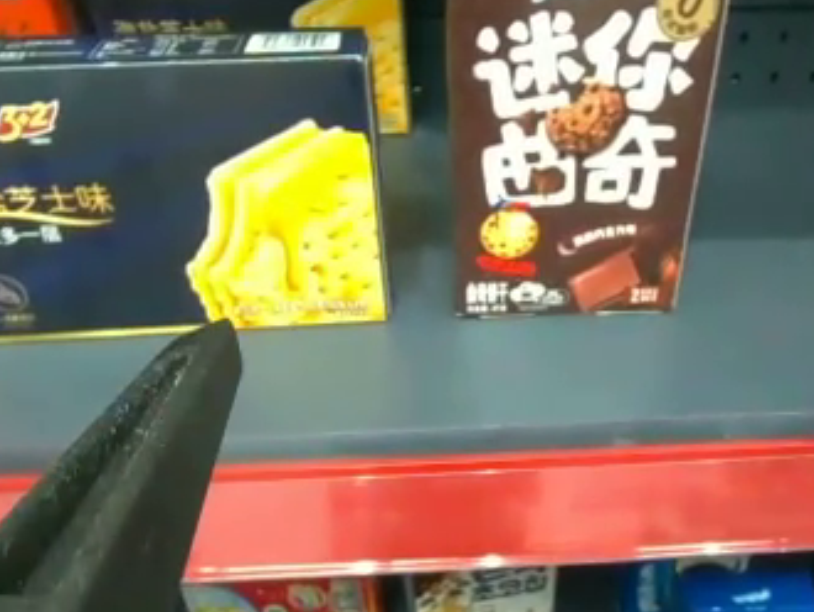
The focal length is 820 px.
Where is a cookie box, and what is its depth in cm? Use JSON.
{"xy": [590, 129], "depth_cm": 28.1}
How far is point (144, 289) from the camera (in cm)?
30.1
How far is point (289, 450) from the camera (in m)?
0.273
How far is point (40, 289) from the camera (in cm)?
29.8
